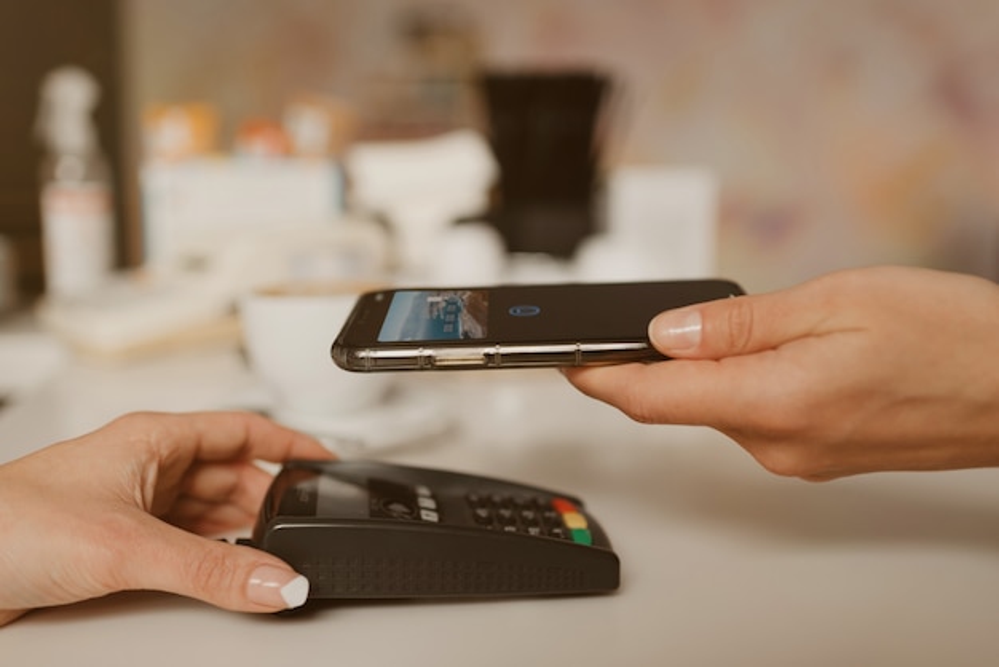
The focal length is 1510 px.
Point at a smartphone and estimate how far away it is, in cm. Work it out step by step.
Pixel: (511, 324)
Opposite edges: (335, 340), (741, 292)
Span in pixels = √((741 − 335)² + (340 − 292)²) = 409 px
Actual span ≈ 16.1 cm
Distance from the camera = focal length × actual span ÷ span in pixels = 1510 × 16.1 ÷ 409 = 59.4 cm
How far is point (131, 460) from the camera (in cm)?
58.3
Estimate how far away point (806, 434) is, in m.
0.573
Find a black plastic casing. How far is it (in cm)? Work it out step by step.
Pixel: (422, 541)
Opposite edges: (262, 516), (616, 564)
Span in pixels = √((616 − 262)² + (564 − 516)²) = 357 px
Actual span ≈ 13.5 cm
Distance from the camera = focal length × actual span ÷ span in pixels = 1510 × 13.5 ÷ 357 = 57.1 cm
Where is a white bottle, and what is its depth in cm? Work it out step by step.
Pixel: (74, 187)
Opposite edges: (67, 67), (78, 296)
Span in pixels = √((78 − 67)² + (296 − 67)²) = 229 px
Actual span ≈ 18.4 cm
Distance from the camera = focal length × actual span ÷ span in pixels = 1510 × 18.4 ÷ 229 = 121.3 cm
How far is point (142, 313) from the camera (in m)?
0.995
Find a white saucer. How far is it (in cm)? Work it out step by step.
Pixel: (375, 423)
Opposite edges: (276, 420), (452, 417)
Span in pixels = √((452 − 276)² + (420 − 417)²) = 176 px
Actual span ≈ 8.8 cm
Distance from the camera = focal length × actual span ÷ span in pixels = 1510 × 8.8 ÷ 176 = 75.5 cm
